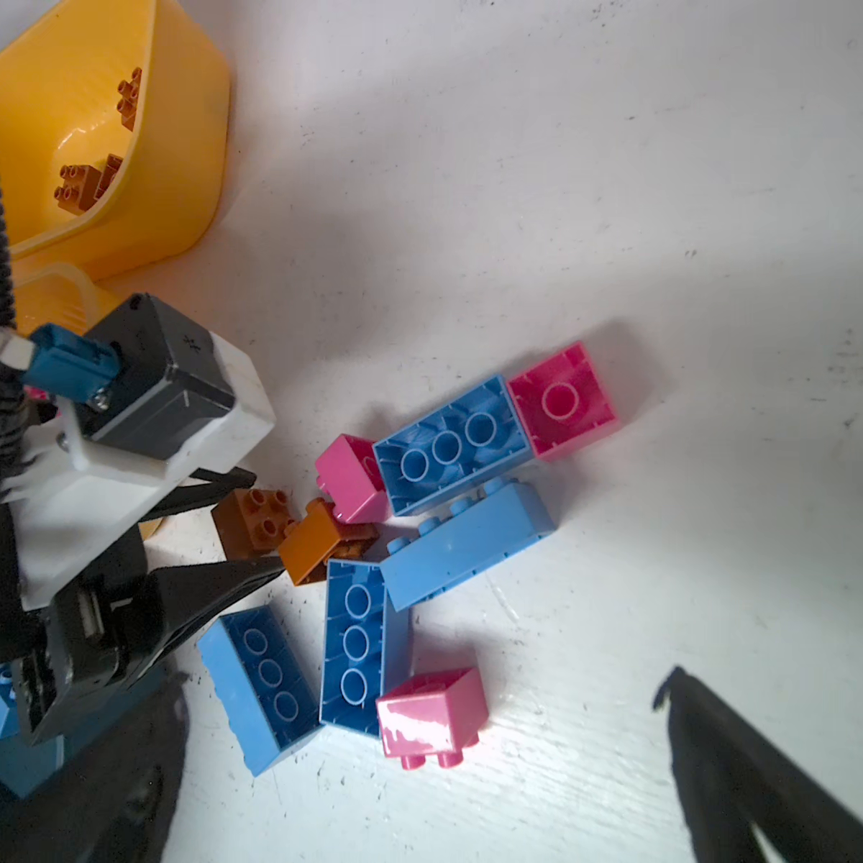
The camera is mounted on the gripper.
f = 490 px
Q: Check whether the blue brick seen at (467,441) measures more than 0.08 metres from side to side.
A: no
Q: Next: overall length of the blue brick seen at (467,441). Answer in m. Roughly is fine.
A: 0.06 metres
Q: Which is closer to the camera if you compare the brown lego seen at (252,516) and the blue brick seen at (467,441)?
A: the blue brick
